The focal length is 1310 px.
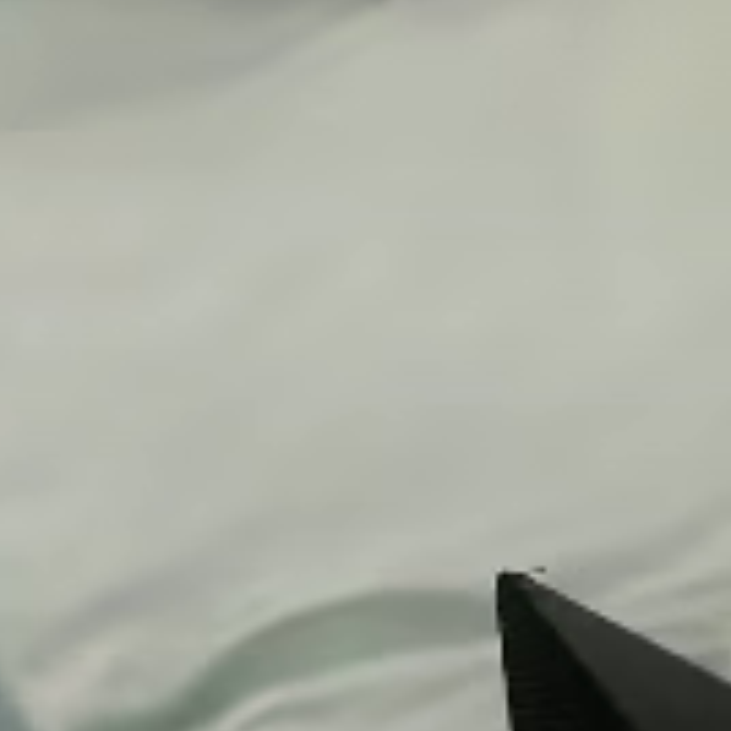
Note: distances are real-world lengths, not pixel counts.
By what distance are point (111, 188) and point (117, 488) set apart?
6.5cm

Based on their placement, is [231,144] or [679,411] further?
[679,411]

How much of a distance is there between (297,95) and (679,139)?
0.253 feet

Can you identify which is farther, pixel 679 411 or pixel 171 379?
pixel 679 411

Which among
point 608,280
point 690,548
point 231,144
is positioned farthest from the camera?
point 690,548

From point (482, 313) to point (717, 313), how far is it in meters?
0.057

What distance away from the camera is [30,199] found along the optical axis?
0.201 m

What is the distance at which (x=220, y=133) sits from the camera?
0.679 feet

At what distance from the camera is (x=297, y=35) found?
201 millimetres

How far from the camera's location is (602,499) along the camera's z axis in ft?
0.991

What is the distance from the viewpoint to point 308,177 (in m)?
0.219

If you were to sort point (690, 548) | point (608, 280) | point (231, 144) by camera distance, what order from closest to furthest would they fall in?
point (231, 144) → point (608, 280) → point (690, 548)

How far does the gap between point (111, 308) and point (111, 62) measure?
45mm

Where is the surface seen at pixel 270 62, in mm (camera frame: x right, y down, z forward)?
(-15, -47, 203)

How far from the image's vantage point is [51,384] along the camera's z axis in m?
0.225

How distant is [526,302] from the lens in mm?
256

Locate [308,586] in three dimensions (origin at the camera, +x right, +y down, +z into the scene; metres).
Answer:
(-0.012, 0.048, 0.281)

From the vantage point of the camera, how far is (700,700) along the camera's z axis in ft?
0.300

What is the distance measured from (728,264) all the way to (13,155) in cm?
14.7

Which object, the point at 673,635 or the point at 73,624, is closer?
the point at 73,624

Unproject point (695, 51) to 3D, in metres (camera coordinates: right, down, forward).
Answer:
(0.057, -0.054, 0.234)

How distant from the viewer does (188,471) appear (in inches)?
9.79

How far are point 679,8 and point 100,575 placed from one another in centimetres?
14.9
